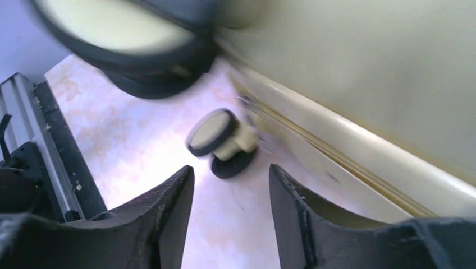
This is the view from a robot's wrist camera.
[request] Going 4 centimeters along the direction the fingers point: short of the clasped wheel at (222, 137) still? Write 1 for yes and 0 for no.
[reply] 1
